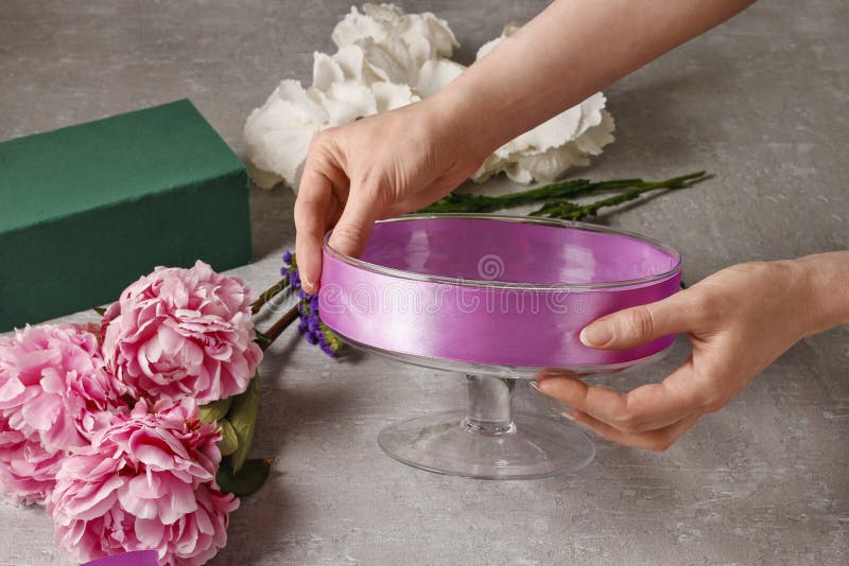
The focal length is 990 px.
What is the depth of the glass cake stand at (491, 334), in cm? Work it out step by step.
Edge pixels: (319, 286), (679, 286)
True size: about 33.0 cm
Size in the image = 679 - 319 = 360 px
Depth = focal length * true size / size in the image = 990 * 33.0 / 360 = 90.8 cm
